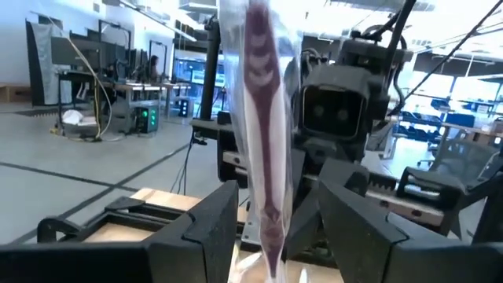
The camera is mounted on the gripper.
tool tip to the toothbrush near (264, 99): 40 mm
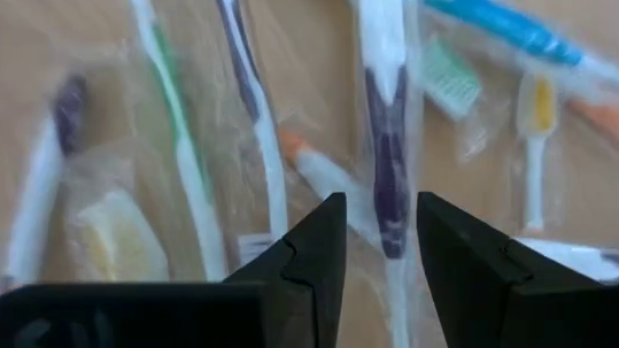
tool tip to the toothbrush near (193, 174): 60 mm
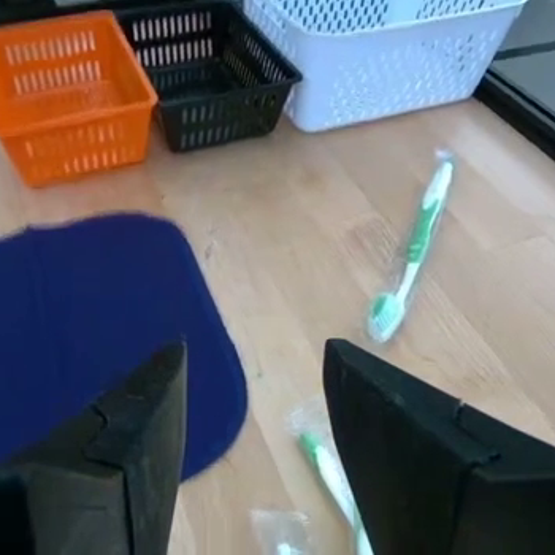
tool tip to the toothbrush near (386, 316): 202 mm
